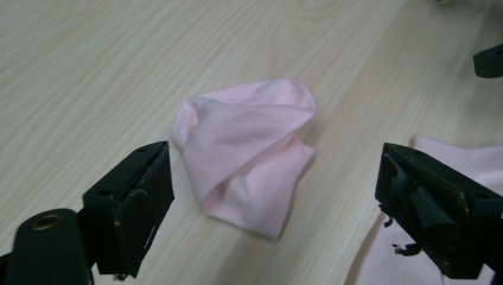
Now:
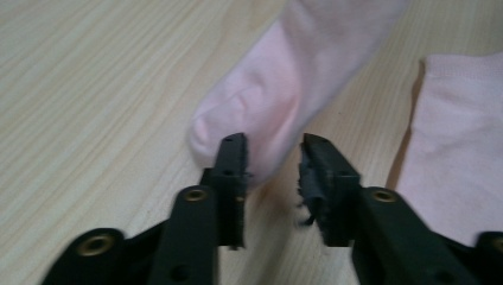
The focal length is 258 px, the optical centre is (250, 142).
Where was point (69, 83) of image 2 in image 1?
[106, 122]
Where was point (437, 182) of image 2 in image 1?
[394, 258]
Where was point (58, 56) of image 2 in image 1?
[96, 91]
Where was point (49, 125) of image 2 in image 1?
[91, 162]
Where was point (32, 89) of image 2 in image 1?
[76, 124]
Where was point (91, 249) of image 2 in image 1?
on the gripper
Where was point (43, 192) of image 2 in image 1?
hidden
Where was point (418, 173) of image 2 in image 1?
[381, 249]
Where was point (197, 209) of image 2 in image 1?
on the gripper
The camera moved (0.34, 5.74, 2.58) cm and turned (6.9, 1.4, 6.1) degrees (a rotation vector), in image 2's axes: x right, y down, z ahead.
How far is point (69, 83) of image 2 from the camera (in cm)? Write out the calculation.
Same point in image 1: (106, 122)
Lens distortion: small
With the camera's turn undone = (106, 122) rotated by (-6.9, -1.4, -6.1) degrees = (98, 169)
Parallax in y = 169 - 83 = 86 px
Pixels from centre = 169 - 142 = 27 px
Depth = (focal length × move down - pixels from centre × move ahead) / parallax = (258 × 5.74 - 27 × 2.58) / 86 = (1480.92 - 69.66) / 86 = 1411.26 / 86 = 16.4 cm
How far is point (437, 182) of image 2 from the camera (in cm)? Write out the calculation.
Same point in image 1: (394, 258)
Lens distortion: small
With the camera's turn undone = (394, 258) rotated by (-6.9, -1.4, -6.1) degrees = (408, 279)
Parallax in y = 279 - 182 = 97 px
Pixels from centre = 279 - 142 = 137 px
Depth = (focal length × move down - pixels from centre × move ahead) / parallax = (258 × 5.74 - 137 × 2.58) / 97 = (1480.92 - 353.46) / 97 = 1127.46 / 97 = 11.6 cm
